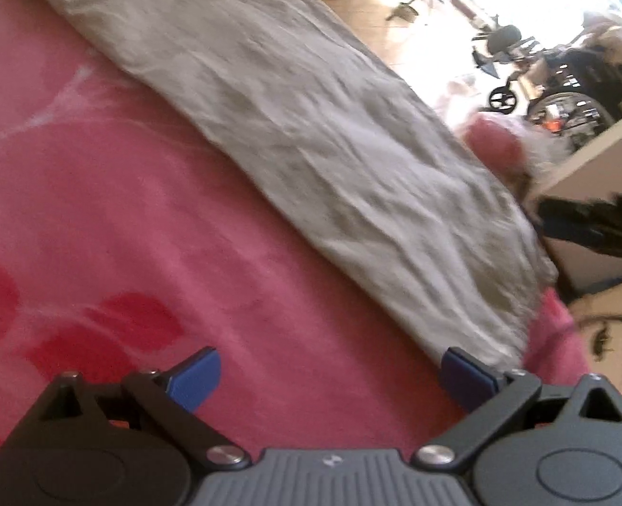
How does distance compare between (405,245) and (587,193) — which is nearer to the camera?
(405,245)

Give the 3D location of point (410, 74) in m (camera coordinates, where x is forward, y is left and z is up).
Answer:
(1.386, -0.423, 0.783)

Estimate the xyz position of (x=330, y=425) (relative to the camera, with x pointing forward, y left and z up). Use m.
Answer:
(0.157, -0.009, -0.082)

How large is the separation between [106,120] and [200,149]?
0.064 m

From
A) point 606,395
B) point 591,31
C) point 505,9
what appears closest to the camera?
point 606,395

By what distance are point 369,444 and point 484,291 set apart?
13.8 cm

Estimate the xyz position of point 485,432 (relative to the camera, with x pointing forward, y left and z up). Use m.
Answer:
(0.062, -0.036, -0.038)

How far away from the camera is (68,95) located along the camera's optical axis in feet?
0.566

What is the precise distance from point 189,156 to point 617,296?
1248 mm

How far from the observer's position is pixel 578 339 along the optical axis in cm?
28.9

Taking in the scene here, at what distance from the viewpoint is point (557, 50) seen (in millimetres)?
1149

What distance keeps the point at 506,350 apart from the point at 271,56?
271mm

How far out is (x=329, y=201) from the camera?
0.204m

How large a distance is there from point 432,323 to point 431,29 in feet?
7.251

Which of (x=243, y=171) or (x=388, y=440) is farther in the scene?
(x=243, y=171)

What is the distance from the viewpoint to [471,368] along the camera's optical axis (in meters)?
0.106

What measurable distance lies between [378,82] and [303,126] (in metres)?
0.107

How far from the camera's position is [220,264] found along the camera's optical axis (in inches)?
6.71

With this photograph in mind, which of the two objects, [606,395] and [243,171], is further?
[243,171]

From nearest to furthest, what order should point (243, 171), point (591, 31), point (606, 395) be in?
point (606, 395)
point (243, 171)
point (591, 31)

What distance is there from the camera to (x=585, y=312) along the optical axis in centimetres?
93.3

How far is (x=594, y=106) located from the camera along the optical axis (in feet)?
3.416

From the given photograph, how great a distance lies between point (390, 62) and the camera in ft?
4.495
